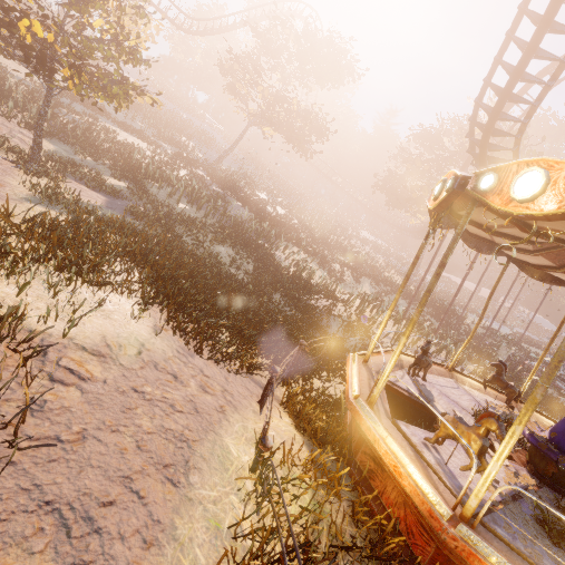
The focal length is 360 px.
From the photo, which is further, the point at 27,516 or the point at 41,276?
the point at 41,276

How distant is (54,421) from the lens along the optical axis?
3.40m

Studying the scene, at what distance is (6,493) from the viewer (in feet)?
8.76

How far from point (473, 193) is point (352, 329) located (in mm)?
9276

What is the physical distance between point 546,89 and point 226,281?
13.5 m

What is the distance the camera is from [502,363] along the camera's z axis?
8.59 metres

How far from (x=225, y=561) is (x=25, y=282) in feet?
14.2

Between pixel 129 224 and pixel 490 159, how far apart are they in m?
15.7

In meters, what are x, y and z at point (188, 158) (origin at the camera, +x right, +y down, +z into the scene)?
(-7.90, -10.59, 30.72)

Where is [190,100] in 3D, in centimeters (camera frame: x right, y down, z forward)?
(-1790, -3562, 7025)

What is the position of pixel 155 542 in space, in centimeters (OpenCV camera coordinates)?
(-101, 208, 296)

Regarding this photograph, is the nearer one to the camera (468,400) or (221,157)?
(468,400)

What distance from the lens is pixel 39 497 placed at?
2.74 m

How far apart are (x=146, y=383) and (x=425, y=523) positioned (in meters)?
3.69

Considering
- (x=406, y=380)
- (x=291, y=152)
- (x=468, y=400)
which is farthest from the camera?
(x=291, y=152)

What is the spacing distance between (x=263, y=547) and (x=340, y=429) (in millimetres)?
3210

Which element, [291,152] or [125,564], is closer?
[125,564]

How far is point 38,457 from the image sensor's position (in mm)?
3024

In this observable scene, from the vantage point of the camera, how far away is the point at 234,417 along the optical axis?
516 centimetres

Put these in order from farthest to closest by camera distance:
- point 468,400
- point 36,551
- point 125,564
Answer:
point 468,400
point 125,564
point 36,551

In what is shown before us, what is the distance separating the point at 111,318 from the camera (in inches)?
219

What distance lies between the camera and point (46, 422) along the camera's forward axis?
3.35 meters

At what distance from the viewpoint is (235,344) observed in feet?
24.6
